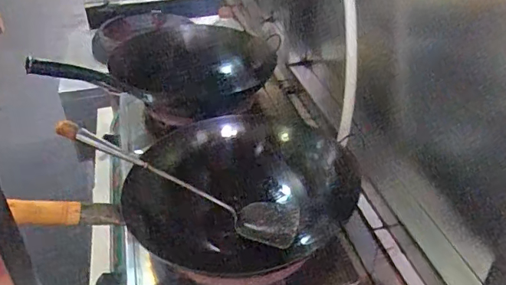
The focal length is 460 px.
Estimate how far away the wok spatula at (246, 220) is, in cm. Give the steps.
Edges: (55, 131), (300, 222)
Real size ≈ 40.5 cm
Size in pixels = √((300 − 55)² + (222 − 131)²) = 261 px
Depth = focal length × real size / size in pixels = 460 × 40.5 / 261 = 71.4 cm
